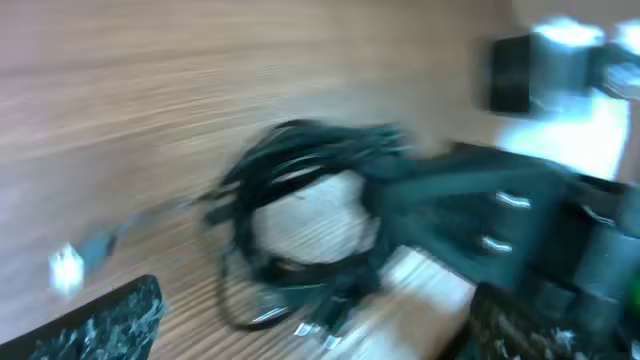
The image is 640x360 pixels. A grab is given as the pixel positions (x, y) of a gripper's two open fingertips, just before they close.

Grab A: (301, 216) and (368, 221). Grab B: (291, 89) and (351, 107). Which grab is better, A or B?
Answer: A

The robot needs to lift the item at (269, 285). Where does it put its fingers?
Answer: [[289, 206], [378, 191]]

